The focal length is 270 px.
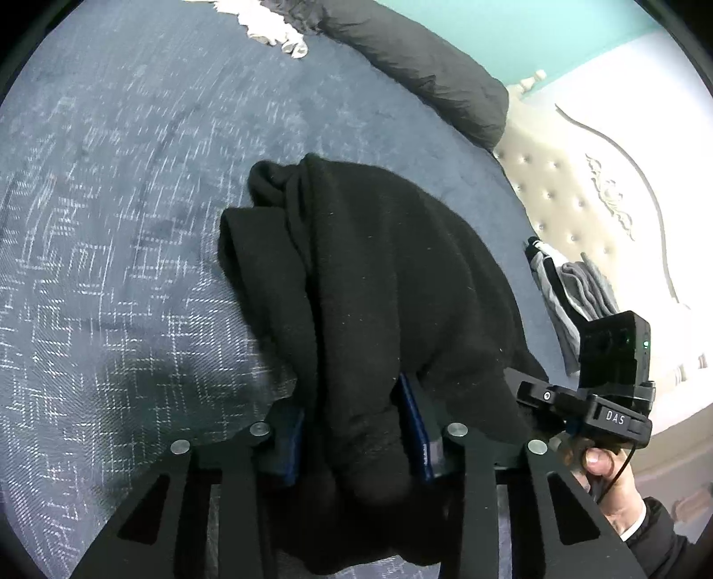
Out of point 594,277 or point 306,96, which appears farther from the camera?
point 594,277

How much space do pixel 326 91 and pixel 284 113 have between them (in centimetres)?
15.3

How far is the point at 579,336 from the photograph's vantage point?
503 millimetres

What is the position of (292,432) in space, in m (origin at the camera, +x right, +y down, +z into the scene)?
(-0.020, 0.040, 0.077)

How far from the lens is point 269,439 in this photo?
0.236 ft

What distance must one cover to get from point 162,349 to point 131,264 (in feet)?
0.14

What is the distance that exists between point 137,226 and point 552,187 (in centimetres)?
117.7

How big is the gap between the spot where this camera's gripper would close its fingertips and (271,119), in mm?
225

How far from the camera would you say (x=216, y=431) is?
0.10 metres

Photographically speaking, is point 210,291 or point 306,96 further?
point 306,96

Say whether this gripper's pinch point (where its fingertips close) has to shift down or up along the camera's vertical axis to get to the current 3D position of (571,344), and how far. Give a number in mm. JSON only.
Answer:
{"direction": "down", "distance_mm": 62}

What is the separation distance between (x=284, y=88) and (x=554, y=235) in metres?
0.99

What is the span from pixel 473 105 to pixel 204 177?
98.1 centimetres

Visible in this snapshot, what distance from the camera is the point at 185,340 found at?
0.349 feet

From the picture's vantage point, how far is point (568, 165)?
0.73 metres

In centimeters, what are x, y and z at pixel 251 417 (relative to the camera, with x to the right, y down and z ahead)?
(-5.0, 5.4, 11.6)

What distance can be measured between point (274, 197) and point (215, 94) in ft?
0.46

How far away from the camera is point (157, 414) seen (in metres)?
0.09

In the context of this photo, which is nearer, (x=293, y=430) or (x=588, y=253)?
(x=293, y=430)

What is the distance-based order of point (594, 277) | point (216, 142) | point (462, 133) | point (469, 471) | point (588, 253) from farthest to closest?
point (462, 133) → point (588, 253) → point (594, 277) → point (216, 142) → point (469, 471)

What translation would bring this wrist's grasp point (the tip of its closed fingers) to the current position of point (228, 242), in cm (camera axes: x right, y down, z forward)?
(-6.8, -6.8, 0.2)

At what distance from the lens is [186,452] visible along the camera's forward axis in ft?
0.20

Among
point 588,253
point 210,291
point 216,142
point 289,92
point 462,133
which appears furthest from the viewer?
point 462,133

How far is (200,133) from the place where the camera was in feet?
0.46

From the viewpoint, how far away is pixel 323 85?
1.021ft

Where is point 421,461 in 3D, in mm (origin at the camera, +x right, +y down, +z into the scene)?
(19, 46, 70)

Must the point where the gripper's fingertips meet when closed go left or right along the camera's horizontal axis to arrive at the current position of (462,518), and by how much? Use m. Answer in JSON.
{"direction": "right", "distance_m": 0.024}
